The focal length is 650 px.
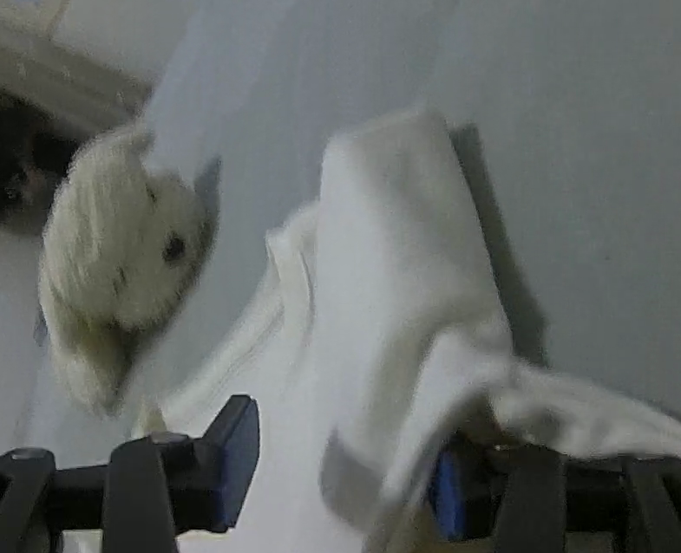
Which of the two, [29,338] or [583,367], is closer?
[583,367]

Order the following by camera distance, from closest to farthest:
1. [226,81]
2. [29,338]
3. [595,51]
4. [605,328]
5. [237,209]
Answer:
1. [605,328]
2. [595,51]
3. [237,209]
4. [226,81]
5. [29,338]

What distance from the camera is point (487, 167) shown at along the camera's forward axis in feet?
0.64

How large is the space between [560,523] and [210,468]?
0.05m

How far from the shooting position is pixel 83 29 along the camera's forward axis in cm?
222.7

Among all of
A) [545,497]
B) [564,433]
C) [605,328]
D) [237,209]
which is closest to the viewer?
[545,497]

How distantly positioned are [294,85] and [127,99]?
6.984 ft

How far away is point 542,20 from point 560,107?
44 millimetres

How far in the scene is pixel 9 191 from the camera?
2.23m

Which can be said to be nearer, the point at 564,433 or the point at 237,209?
the point at 564,433

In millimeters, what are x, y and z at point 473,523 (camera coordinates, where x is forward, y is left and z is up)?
(92, -20, -38)

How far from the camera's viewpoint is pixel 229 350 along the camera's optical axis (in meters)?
0.30

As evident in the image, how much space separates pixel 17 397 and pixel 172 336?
5.840ft

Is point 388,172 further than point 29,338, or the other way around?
point 29,338

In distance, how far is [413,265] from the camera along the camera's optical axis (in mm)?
146

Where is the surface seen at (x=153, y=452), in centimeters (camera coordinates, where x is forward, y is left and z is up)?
(9.1, 2.8, -2.7)

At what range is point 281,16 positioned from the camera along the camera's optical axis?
0.54 metres

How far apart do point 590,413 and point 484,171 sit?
0.10 metres

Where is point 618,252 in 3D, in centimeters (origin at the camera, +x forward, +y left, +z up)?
(13.8, -6.4, 0.5)

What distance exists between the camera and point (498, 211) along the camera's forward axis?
181mm

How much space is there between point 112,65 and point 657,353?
101.12 inches

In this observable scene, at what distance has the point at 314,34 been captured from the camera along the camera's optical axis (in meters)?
0.43

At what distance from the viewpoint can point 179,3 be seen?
86.71 inches
